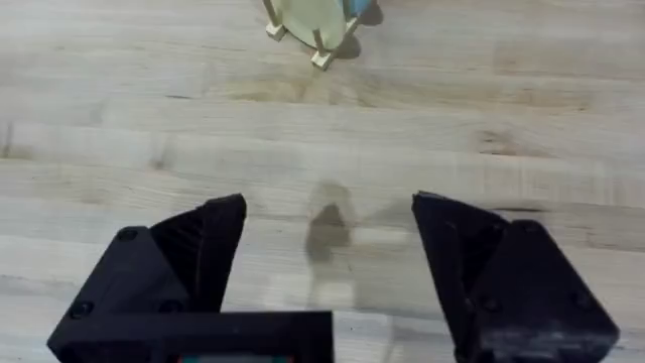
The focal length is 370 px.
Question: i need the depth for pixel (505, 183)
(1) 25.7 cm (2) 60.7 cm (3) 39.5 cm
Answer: (3) 39.5 cm

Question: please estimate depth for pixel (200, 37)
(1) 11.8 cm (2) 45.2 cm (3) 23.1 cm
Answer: (2) 45.2 cm

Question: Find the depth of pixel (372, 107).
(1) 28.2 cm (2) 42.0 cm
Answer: (2) 42.0 cm

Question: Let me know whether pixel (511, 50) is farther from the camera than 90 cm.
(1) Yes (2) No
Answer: (2) No

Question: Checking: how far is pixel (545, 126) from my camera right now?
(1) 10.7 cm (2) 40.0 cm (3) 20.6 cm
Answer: (2) 40.0 cm

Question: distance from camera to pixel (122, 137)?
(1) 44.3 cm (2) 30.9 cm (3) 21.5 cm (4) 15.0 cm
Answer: (1) 44.3 cm

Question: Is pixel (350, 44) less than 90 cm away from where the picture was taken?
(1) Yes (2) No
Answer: (1) Yes

